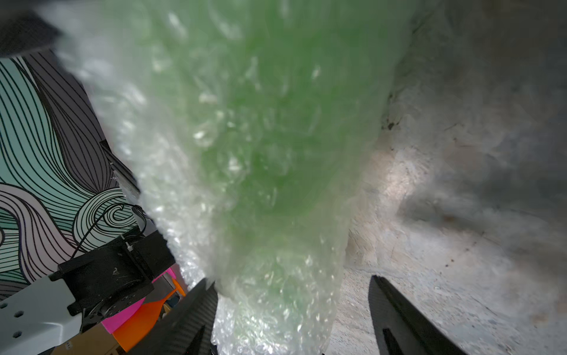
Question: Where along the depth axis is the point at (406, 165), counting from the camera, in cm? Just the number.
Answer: 9.4

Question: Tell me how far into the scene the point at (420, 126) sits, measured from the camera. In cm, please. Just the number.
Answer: 8.5

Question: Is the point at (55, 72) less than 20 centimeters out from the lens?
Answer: no

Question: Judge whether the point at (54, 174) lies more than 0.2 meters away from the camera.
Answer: yes

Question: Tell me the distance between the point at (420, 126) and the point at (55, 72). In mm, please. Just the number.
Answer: 593

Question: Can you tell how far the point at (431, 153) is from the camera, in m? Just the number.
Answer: 0.087

